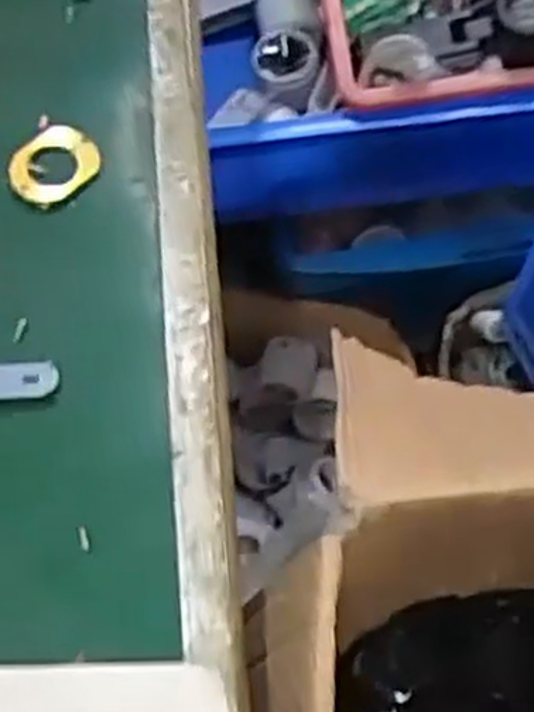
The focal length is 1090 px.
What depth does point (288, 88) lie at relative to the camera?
964 millimetres

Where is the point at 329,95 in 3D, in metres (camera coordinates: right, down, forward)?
(0.055, -0.228, 0.967)

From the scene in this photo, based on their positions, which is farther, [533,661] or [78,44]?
[533,661]

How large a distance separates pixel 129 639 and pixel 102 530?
0.147 ft

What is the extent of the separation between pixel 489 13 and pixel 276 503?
48.2 cm

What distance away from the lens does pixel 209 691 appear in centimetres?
36.6

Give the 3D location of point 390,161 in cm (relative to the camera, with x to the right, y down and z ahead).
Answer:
(10.1, -15.9, 90.1)

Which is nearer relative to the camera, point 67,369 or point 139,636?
point 139,636

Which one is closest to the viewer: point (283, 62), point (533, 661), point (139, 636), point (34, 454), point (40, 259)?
point (139, 636)

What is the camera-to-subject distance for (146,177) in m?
0.485

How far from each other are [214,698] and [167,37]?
31.7cm

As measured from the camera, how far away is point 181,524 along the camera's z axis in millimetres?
407

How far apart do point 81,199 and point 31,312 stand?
59 millimetres

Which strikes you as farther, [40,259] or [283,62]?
[283,62]

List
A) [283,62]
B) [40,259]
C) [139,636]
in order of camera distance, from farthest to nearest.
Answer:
[283,62]
[40,259]
[139,636]

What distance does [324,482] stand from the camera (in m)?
1.039

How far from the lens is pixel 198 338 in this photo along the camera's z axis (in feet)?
1.462

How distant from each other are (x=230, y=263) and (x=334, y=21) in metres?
0.229

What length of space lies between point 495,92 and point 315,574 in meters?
0.544

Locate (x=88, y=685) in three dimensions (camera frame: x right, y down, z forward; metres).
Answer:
(-0.062, 0.114, 0.370)

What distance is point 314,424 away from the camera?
1076 mm

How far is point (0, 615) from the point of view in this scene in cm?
38.9

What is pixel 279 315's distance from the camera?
3.353 feet
